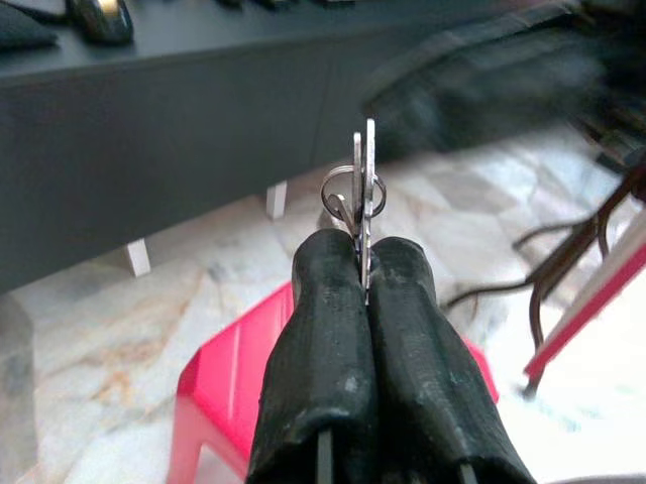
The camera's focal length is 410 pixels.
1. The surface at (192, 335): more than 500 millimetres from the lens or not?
yes
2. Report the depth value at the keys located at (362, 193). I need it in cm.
9.6 centimetres
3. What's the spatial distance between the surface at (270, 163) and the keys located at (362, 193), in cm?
79.9 centimetres
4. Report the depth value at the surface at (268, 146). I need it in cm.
83.9 centimetres
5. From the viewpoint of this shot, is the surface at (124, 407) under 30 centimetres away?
no
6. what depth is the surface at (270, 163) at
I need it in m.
0.870 metres
